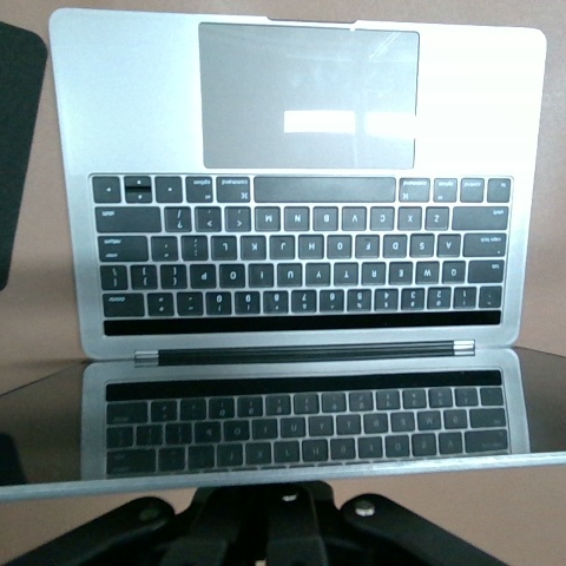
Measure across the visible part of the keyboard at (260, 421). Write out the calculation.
True size ~ 16.7 cm
Endpoints: (105, 430), (505, 409)
Size in pixels = sqrt((505 - 105)**2 + (430 - 409)**2) = 401 px
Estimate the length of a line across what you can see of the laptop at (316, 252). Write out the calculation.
True size ~ 30.0 cm
Endpoints: (73, 242), (525, 261)
Size in pixels = sqrt((525 - 73)**2 + (261 - 242)**2) = 452 px
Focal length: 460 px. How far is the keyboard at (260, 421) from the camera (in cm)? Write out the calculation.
Distance from the camera = focal length * true size / size in pixels = 460 * 16.7 / 401 = 19.2 cm
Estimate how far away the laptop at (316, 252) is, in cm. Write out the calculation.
Distance from the camera = focal length * true size / size in pixels = 460 * 30.0 / 452 = 30.5 cm
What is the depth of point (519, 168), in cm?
30.3
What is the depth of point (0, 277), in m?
0.290
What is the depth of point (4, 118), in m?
0.272
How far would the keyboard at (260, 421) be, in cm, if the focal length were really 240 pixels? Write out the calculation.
Distance from the camera = focal length * true size / size in pixels = 240 * 16.7 / 401 = 10.0 cm
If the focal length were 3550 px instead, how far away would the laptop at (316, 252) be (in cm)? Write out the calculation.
Distance from the camera = focal length * true size / size in pixels = 3550 * 30.0 / 452 = 235.6 cm
